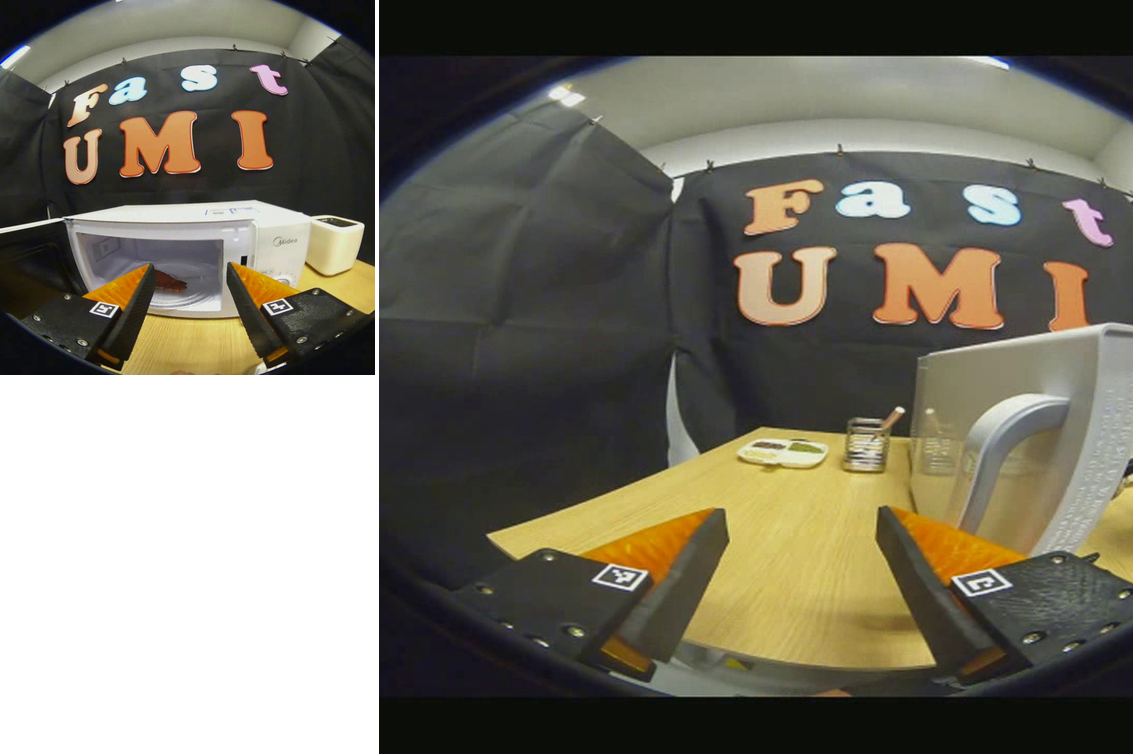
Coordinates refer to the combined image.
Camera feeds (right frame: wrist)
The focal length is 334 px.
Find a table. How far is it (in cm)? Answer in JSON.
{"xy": [798, 586], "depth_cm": 23.8}
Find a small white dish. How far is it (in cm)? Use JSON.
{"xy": [783, 453], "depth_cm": 62.9}
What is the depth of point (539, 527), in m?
0.262
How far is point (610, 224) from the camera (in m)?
0.800
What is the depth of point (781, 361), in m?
1.020
